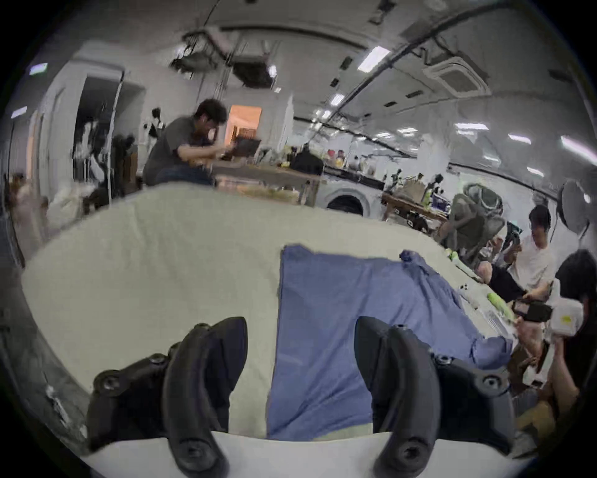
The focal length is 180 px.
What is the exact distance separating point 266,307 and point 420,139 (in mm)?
8219

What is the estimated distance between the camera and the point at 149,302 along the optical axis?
0.24m

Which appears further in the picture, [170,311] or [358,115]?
[358,115]

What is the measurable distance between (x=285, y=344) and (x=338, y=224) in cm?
72.4

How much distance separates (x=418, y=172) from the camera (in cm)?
556.2

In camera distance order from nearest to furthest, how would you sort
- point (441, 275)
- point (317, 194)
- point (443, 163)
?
point (441, 275), point (317, 194), point (443, 163)

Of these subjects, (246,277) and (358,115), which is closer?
(246,277)

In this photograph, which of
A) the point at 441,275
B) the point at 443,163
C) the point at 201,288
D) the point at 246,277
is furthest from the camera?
the point at 443,163

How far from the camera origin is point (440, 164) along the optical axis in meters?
4.92

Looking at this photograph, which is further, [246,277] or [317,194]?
[317,194]

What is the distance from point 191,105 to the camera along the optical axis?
12.754ft

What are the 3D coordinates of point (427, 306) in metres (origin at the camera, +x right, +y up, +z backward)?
(0.364, -0.189, -0.395)

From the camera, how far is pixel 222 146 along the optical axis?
1.10 meters

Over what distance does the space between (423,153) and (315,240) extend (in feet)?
24.14

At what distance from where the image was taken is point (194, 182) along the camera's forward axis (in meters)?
1.10

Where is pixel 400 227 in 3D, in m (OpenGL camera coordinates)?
(0.774, 0.089, -1.206)

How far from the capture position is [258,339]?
10.12 inches

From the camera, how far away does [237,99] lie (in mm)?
4600

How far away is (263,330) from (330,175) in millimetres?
1335

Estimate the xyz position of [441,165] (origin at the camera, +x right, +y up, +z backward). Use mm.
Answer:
(5441, 2843, -4917)

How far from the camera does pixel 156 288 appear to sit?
0.892ft

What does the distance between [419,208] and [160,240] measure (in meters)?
1.94

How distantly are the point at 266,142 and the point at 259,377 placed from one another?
644.9 centimetres
